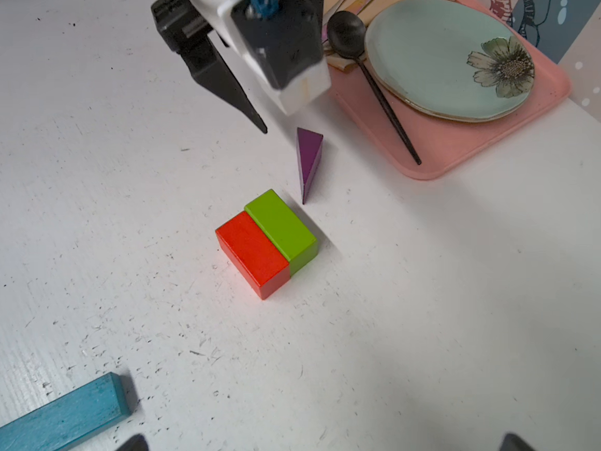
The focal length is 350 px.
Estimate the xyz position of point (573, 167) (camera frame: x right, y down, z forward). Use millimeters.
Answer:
(296, -58, 361)

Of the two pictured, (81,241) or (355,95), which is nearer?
(81,241)

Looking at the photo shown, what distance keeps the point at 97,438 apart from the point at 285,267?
16.6cm

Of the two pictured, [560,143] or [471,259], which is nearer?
[471,259]

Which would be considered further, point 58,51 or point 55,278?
point 58,51

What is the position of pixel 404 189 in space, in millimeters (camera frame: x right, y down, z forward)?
(104, -32, 341)

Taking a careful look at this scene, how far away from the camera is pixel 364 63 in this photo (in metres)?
0.43

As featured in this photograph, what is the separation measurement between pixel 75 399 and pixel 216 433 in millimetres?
94

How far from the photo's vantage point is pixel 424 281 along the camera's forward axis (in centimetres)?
29.4

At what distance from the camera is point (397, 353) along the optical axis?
263 mm

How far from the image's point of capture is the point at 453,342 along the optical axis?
0.27 metres

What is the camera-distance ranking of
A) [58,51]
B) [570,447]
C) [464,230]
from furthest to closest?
[58,51] > [464,230] > [570,447]

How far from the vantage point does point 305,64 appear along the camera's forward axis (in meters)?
0.17

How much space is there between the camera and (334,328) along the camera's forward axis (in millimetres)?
273

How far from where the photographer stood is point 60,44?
42.9cm

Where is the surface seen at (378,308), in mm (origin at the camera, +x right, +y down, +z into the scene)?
(66, 65, 282)

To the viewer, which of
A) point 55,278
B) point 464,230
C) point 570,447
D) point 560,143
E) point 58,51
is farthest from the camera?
point 58,51

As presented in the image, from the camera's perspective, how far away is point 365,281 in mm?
293

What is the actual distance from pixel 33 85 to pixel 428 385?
47.2 cm

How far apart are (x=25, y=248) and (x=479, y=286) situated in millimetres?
384

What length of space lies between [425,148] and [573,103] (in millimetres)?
212

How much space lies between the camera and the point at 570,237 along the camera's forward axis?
31.9cm

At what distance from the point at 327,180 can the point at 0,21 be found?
1.385 feet
